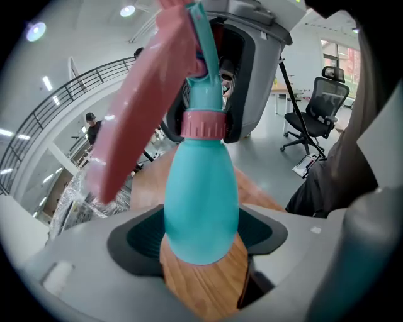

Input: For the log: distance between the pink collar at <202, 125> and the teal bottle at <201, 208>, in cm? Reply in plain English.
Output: Around 5.0 centimetres.
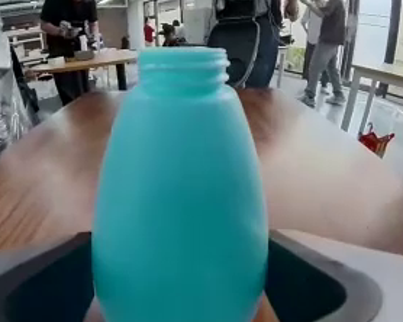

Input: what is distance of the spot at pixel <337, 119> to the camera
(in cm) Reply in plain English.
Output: I'd estimate 229.3 centimetres.
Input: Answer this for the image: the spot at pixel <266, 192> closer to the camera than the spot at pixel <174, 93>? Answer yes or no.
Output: no
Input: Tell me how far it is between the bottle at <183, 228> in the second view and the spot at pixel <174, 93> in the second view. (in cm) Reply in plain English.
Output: 3.8 centimetres or so.
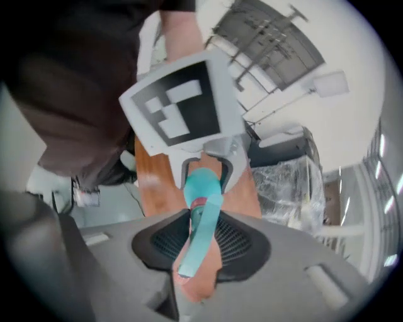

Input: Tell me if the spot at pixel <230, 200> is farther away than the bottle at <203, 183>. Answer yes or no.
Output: yes
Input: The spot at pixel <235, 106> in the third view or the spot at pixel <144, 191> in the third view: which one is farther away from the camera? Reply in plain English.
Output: That would be the spot at pixel <144, 191> in the third view.
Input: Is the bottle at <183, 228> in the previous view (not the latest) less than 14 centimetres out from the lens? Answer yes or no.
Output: yes
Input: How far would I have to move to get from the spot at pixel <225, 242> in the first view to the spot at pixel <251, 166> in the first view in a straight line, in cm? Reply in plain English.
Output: About 123.1 centimetres.
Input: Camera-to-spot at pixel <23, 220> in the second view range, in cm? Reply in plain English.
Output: It's about 17.5 centimetres away.
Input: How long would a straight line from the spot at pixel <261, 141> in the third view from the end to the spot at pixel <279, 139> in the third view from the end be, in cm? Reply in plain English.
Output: approx 28.0 centimetres
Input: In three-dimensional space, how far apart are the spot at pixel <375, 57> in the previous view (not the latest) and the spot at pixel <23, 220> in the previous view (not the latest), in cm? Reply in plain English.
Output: Somewhere around 457.7 centimetres.
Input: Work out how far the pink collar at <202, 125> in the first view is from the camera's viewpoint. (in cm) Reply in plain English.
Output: That's 5.0 centimetres.
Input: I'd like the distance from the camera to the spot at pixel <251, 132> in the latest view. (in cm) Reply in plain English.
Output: I'd estimate 158.0 centimetres.
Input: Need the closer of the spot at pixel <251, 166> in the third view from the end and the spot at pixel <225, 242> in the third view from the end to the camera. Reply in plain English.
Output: The spot at pixel <225, 242> in the third view from the end, I think.
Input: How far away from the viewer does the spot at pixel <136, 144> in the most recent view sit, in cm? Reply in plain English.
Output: Its depth is about 33.4 centimetres.
